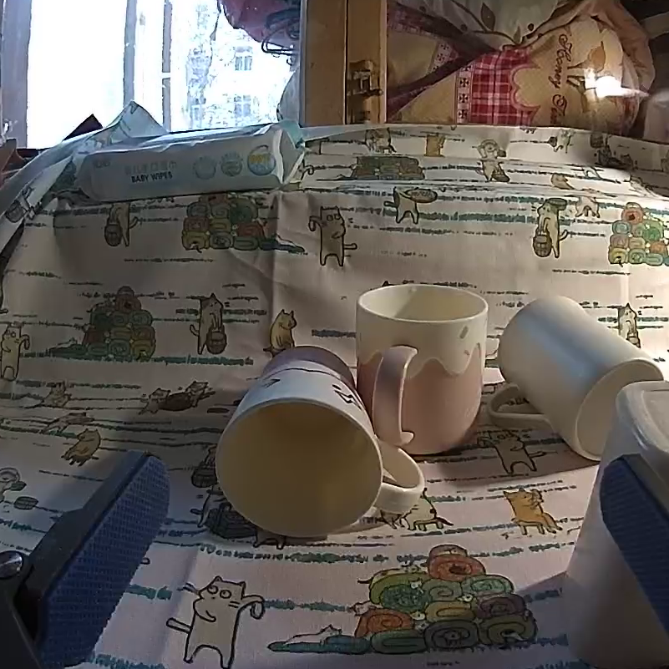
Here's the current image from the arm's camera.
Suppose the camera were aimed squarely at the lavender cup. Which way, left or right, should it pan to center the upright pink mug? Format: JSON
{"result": "right"}
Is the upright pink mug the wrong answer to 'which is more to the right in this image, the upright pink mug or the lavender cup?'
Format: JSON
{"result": "no"}
